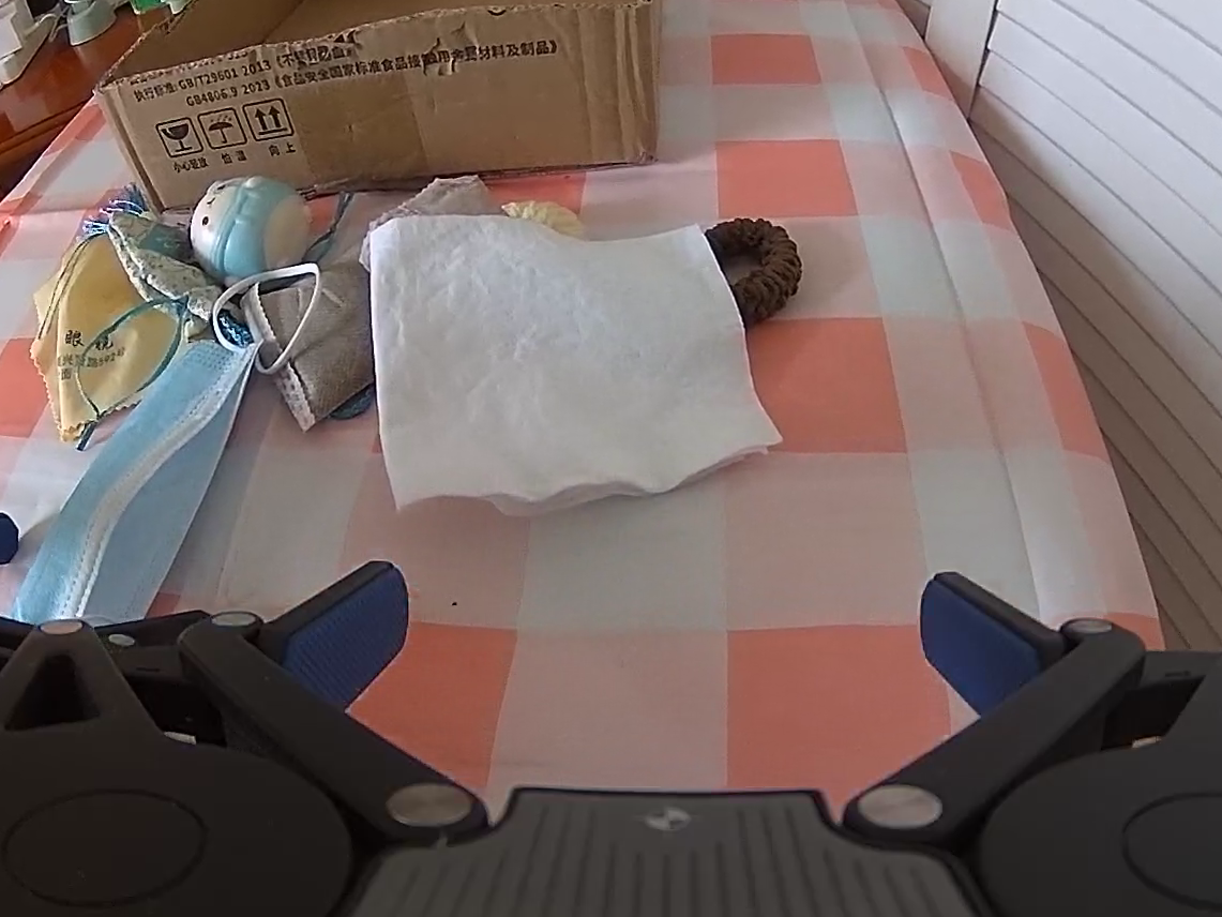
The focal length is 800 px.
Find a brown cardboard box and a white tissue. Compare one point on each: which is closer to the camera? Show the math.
Brown cardboard box: pixel (470, 29), depth ~ 27.4 cm
White tissue: pixel (547, 367), depth ~ 23.6 cm
Comparison: 23.6 < 27.4
Closer: white tissue
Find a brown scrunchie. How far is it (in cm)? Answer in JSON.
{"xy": [762, 290], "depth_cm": 26.8}
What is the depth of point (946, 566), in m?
0.212
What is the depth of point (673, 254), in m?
0.264
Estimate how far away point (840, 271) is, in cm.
29.0
